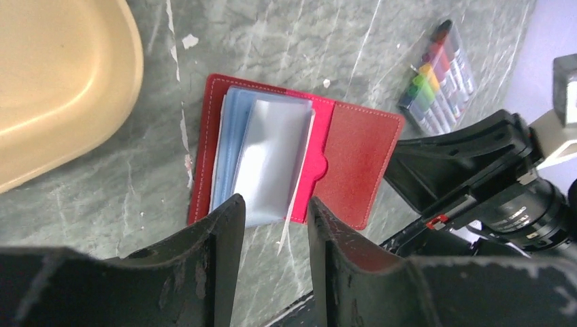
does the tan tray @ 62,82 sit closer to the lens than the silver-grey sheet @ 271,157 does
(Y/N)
Y
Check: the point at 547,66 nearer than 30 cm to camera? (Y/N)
N
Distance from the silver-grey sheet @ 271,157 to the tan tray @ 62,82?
about 11.9 cm
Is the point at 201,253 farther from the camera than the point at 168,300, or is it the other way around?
the point at 201,253
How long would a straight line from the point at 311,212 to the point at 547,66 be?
about 65.1 cm
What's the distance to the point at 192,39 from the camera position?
about 15.8 cm
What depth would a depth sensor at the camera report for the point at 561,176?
about 55.0 cm
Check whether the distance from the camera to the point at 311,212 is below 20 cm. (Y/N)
Y
